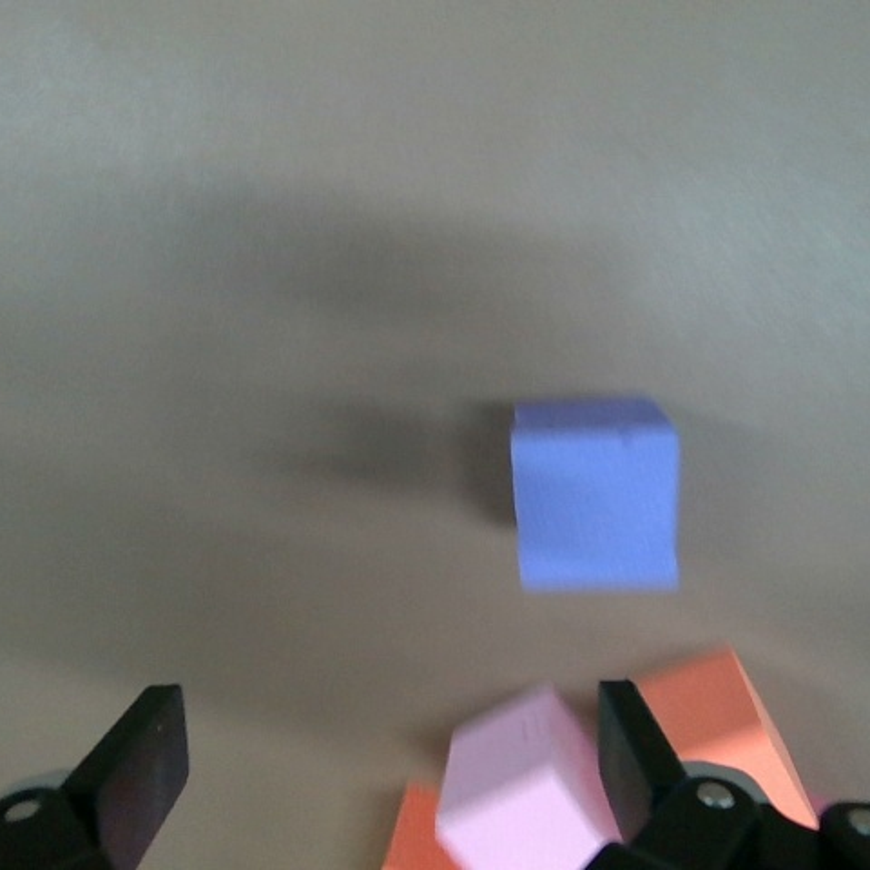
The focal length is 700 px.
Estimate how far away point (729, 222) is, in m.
0.274
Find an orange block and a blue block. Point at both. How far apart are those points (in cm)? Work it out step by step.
Orange block: pixel (711, 715), depth ≈ 29.1 cm
Blue block: pixel (593, 461), depth ≈ 24.6 cm
Offset across the image ≈ 12.3 cm
Depth offset = 29.1 - 24.6 = 4.5 cm
Distance = √(offset across the image² + depth offset²) = √(12.3² + 4.5²) = 13.1 cm
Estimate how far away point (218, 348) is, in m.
0.326
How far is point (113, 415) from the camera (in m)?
0.346
